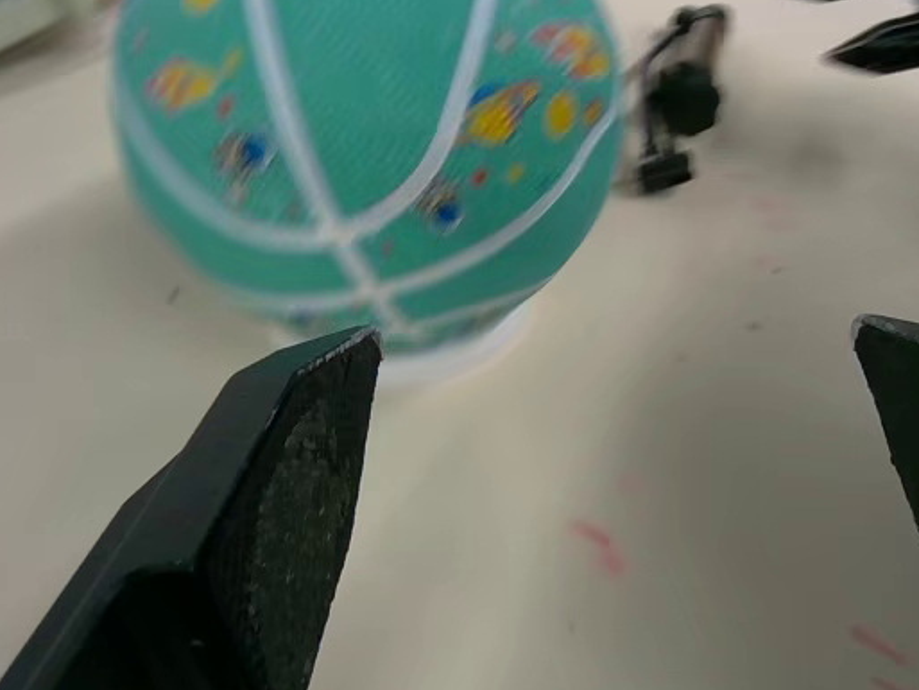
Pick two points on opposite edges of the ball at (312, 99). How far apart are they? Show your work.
Real span ≈ 13.7 cm
Endpoints: (113, 99), (618, 99)
Span in pixels = 618 - 113 = 505 px
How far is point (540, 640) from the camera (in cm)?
19.3
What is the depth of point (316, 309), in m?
0.193
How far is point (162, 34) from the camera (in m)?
0.168
